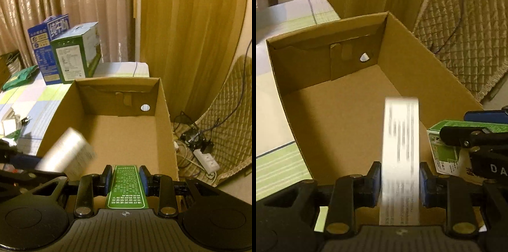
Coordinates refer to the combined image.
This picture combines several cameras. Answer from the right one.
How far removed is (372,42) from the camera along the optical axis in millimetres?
377

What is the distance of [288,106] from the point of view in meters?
0.351

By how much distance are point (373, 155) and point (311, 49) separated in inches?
7.64

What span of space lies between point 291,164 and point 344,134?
3.95 inches

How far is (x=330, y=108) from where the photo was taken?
0.367m

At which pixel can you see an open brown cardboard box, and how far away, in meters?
(288, 92), 0.361 meters

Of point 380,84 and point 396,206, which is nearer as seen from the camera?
point 396,206

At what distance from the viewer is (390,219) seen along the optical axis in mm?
126

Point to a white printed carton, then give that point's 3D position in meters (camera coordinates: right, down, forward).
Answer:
[400,138], at (0.013, 0.009, 0.151)

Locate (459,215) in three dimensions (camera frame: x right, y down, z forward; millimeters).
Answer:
(26, 32, 68)

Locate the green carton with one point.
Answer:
(444, 158)

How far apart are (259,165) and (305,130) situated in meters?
0.096

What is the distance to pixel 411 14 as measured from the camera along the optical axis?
87.0 centimetres

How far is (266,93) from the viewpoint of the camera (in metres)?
0.362

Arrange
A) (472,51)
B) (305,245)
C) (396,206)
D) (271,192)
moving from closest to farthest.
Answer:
(305,245), (396,206), (271,192), (472,51)

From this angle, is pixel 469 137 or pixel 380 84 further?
pixel 380 84

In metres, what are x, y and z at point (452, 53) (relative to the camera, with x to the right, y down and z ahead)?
(0.252, -0.259, 0.717)

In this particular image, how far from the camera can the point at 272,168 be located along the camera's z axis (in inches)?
11.73

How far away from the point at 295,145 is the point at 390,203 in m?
0.242

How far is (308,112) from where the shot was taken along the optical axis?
35.6 centimetres
